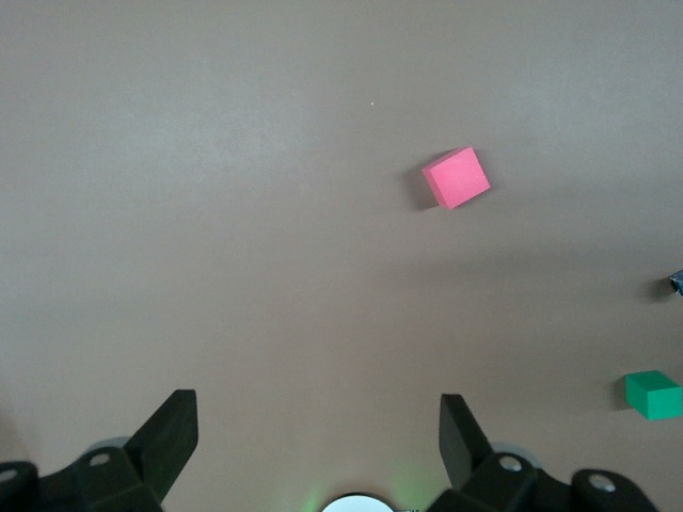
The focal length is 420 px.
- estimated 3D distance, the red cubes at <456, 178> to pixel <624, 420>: 20in
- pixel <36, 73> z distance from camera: 22in
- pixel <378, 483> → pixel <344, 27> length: 28in
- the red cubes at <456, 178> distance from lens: 21in
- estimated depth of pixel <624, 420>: 26in
